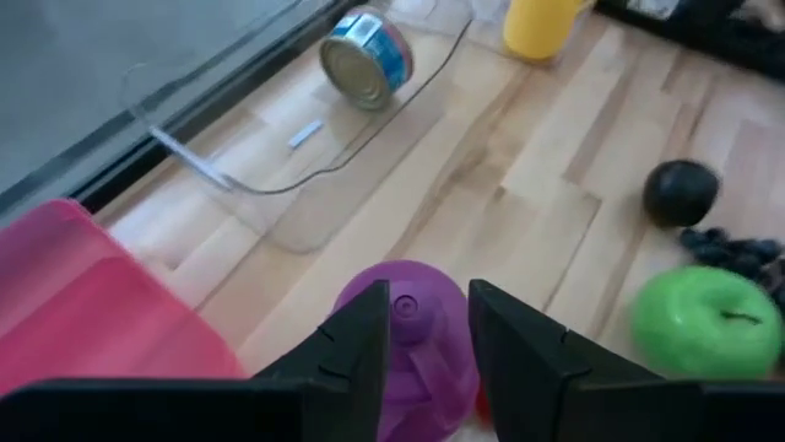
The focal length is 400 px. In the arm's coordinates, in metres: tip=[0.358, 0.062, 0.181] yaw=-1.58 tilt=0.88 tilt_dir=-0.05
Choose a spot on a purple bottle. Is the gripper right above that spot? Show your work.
Purple bottle: pixel (432, 386)
Spot straight below the gripper: (430, 300)
Error right in the picture ≈ 0.001 m
Error up in the picture ≈ -0.022 m
Picture right, in the arm's axes = (cos(yaw), sin(yaw)) = (cos(-1.58), sin(-1.58)) = (-0.009, -1.000)
Picture up, in the arm's axes = (-sin(yaw), cos(yaw)) = (1.000, -0.009)
Move = error right * picture right + error up * picture up = 0.001 * (-0.009, -1.000) + (-0.022) * (1.000, -0.009) = (-0.022, -0.001) m
Goal = tip + move = (0.358, 0.062) + (-0.022, -0.001) = (0.336, 0.061) m
Length of the move = sqrt((-0.022)^2 + (-0.001)^2) = 0.022 m
Lined up (within 0.02 m)? 0.022 >= 0.02, so no
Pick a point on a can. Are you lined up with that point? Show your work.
Can: pixel (363, 50)
Spot straight below the gripper: (430, 300)
Error right in the picture ≈ -0.032 m
Error up in the picture ≈ 0.262 m
Picture right, in the arm's axes = (cos(yaw), sin(yaw)) = (cos(-1.58), sin(-1.58)) = (-0.009, -1.000)
Picture up, in the arm's axes = (-sin(yaw), cos(yaw)) = (1.000, -0.009)
Move = error right * picture right + error up * picture up = -0.032 * (-0.009, -1.000) + 0.262 * (1.000, -0.009) = (0.262, 0.030) m
Goal = tip + move = (0.358, 0.062) + (0.262, 0.030) = (0.620, 0.092) m
Length of the move = sqrt(0.262^2 + 0.030^2) = 0.264 m
Lined up (within 0.02 m)? 0.264 >= 0.02, so no
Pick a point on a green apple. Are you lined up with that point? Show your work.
Green apple: pixel (707, 321)
Spot straight below the gripper: (430, 300)
Error right in the picture ≈ 0.190 m
Error up in the picture ≈ 0.033 m, after correcting for the viewing angle (in raw pixels, the point is below the landing spot)
Picture right, in the arm's axes = (cos(yaw), sin(yaw)) = (cos(-1.58), sin(-1.58)) = (-0.009, -1.000)
Picture up, in the arm's axes = (-sin(yaw), cos(yaw)) = (1.000, -0.009)
Move = error right * picture right + error up * picture up = 0.190 * (-0.009, -1.000) + 0.033 * (1.000, -0.009) = (0.031, -0.190) m
Goal = tip + move = (0.358, 0.062) + (0.031, -0.190) = (0.389, -0.128) m
Length of the move = sqrt(0.031^2 + (-0.190)^2) = 0.193 m
Lined up (within 0.02 m)? 0.193 >= 0.02, so no
